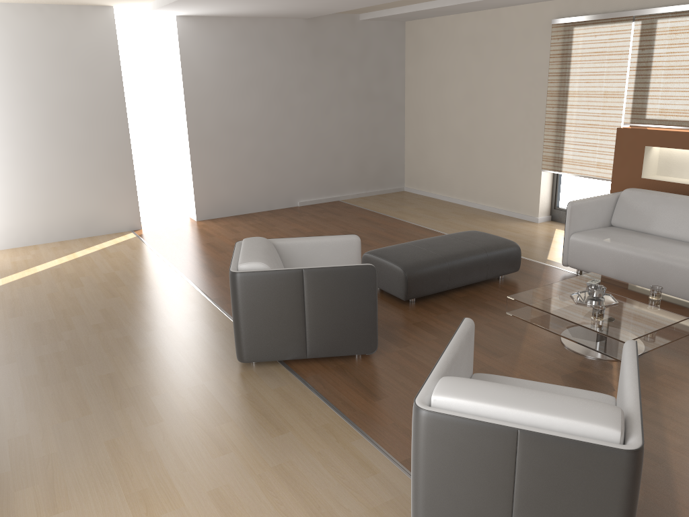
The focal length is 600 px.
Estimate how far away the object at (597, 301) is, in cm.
401.8
